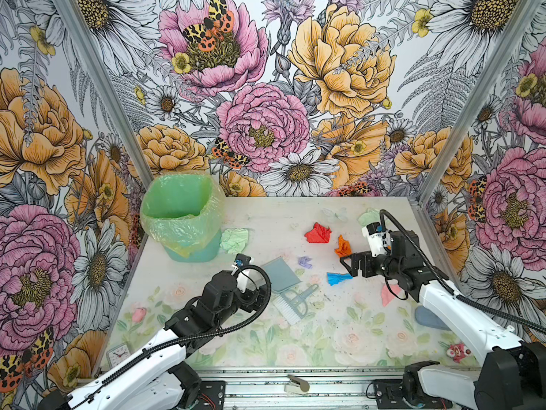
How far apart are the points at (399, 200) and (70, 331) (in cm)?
127.9
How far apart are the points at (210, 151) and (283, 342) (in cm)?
74.0
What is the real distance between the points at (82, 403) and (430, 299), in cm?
64.2
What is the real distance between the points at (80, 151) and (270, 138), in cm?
59.9
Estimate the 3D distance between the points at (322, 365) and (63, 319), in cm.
70.9
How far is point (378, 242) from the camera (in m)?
0.77
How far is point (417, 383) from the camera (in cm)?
66.4
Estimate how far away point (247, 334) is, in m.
0.86
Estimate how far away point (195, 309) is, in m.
0.61
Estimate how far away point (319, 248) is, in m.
1.07
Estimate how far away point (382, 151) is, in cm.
109.6
